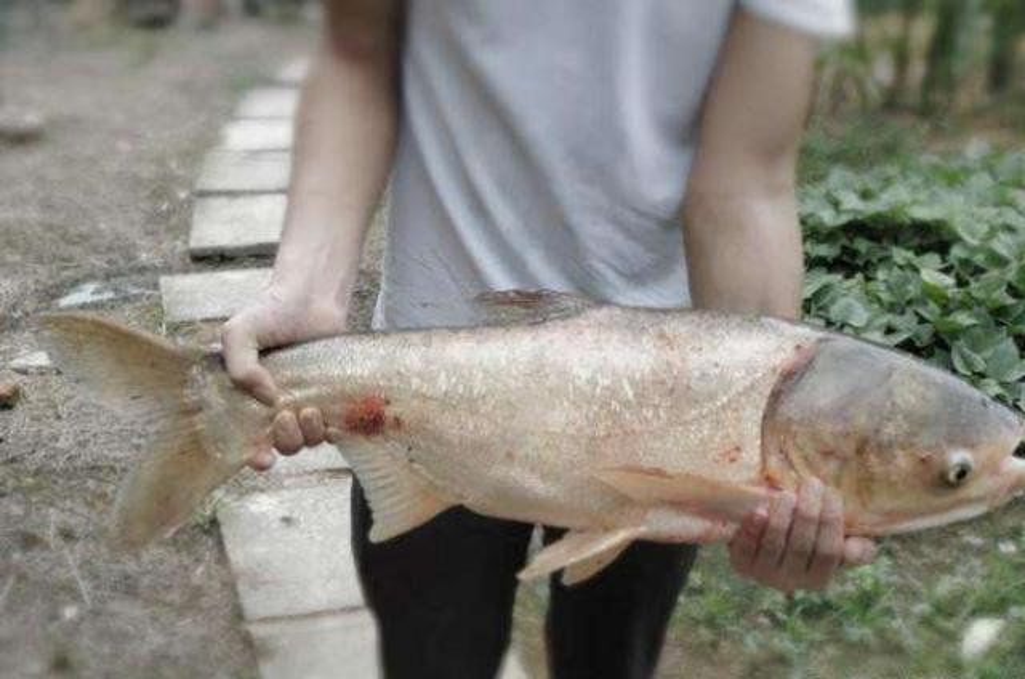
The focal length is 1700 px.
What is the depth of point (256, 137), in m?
7.117
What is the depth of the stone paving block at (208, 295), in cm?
494.9
